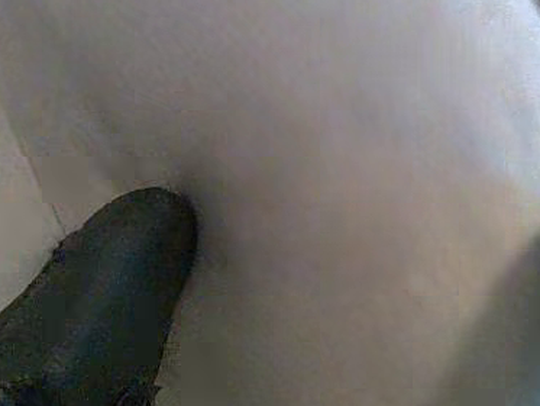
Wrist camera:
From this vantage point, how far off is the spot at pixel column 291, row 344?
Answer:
3.9 inches, roughly.
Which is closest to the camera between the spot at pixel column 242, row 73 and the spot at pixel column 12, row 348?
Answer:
I'd say the spot at pixel column 12, row 348.
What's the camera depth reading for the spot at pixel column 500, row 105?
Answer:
4.0 inches.
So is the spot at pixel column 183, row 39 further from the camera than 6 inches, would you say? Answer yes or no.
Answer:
no
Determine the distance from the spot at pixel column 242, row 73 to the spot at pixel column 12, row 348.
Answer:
Straight line: 2.2 inches.
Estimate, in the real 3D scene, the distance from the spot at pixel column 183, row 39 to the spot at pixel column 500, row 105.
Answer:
2.2 inches or so.
